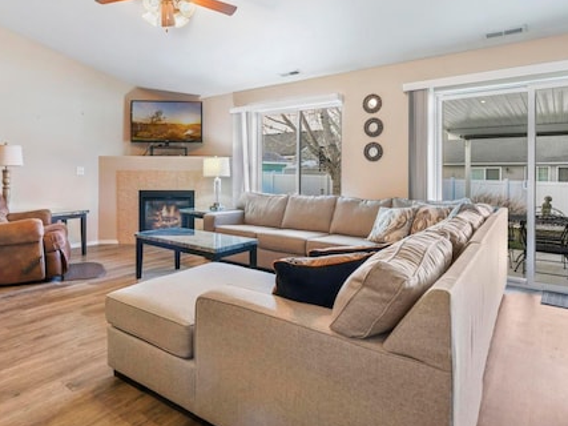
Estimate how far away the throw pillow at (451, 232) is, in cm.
191.1
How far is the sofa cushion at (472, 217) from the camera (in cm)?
270.3
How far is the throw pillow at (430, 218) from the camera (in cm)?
348.8
